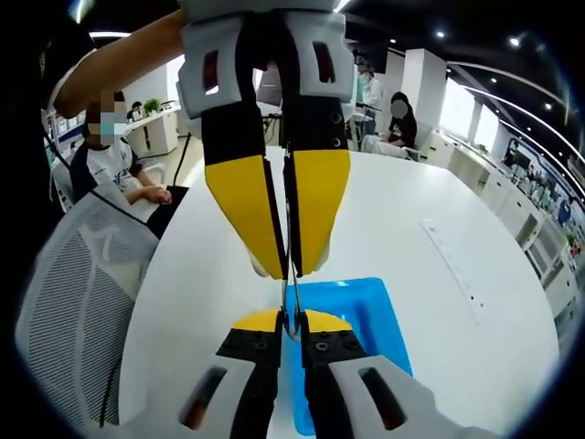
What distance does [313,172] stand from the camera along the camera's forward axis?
0.212ft

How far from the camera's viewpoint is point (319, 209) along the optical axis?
68 mm

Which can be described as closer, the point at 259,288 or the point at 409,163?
the point at 259,288

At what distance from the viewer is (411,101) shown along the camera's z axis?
2852mm

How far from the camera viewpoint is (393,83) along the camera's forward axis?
2.999 metres

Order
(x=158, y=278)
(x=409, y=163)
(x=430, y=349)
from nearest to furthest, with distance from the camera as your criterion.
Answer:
(x=430, y=349)
(x=158, y=278)
(x=409, y=163)

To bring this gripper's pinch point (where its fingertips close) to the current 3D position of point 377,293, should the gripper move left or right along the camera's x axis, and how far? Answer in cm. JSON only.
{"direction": "right", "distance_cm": 10.1}

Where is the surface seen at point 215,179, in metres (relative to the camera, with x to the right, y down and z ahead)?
(-0.027, -0.015, 0.061)

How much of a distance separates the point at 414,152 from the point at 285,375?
2.187 m

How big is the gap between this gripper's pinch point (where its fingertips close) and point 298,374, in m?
0.115

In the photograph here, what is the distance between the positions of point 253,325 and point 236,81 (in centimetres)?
10.8

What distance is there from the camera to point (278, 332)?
81 mm

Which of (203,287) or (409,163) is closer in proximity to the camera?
(203,287)

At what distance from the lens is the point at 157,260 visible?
26.9 centimetres

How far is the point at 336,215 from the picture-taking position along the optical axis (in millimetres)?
396

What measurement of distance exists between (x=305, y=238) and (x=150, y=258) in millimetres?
344

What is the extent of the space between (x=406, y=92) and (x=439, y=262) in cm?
442.7

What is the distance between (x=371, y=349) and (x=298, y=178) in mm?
233

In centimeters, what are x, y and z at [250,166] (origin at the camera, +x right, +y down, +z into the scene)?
(-1.5, -1.9, 6.1)

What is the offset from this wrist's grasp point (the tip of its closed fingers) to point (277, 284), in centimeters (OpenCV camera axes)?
(-2.8, 2.6, 13.9)

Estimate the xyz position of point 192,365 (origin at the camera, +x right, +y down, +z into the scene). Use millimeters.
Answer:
(-121, 168, 159)

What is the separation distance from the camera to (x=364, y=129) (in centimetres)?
212.1

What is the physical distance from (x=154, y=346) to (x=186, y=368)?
0.182ft

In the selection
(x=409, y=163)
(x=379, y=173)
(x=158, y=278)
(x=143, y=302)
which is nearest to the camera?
(x=143, y=302)

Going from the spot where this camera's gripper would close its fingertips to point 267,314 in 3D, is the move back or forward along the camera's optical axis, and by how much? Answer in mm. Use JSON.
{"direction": "back", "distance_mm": 30}

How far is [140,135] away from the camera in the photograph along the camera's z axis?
2.406m
